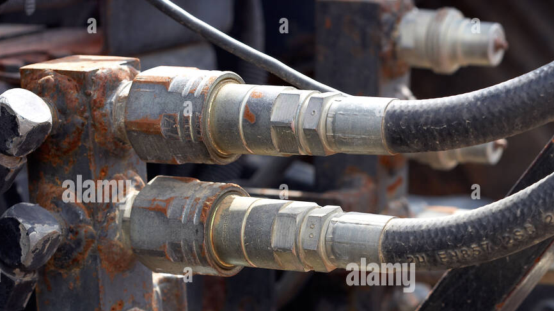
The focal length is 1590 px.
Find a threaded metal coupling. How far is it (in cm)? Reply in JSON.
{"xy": [241, 231], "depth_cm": 82.8}
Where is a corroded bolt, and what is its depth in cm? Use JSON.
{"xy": [16, 122], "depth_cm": 80.5}
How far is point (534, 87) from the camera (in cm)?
77.7
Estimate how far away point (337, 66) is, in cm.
112.2
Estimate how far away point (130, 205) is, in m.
0.850
